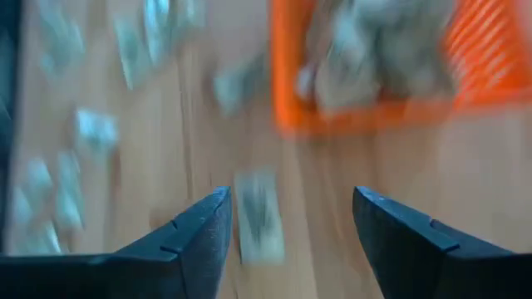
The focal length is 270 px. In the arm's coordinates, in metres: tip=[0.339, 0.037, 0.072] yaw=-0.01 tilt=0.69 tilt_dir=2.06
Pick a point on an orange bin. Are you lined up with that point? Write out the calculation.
Orange bin: at (485, 42)
Spot straight below the gripper: (329, 205)
Error right in the picture ≈ 0.088 m
Error up in the picture ≈ 0.080 m
Picture right, in the arm's axes = (cos(yaw), sin(yaw)) = (cos(-0.01), sin(-0.01)) = (1.000, -0.010)
Picture up, in the arm's axes = (-sin(yaw), cos(yaw)) = (0.010, 1.000)
Move = error right · picture right + error up · picture up = 0.088 · (1.000, -0.010) + 0.080 · (0.010, 1.000) = (0.089, 0.079) m
Target = tip + move = (0.339, 0.037) + (0.089, 0.079) = (0.428, 0.116) m
Length of the move = √(0.089² + 0.079²) = 0.119 m
Lined up (within 0.02 m)? 0.119 ≥ 0.02, so no
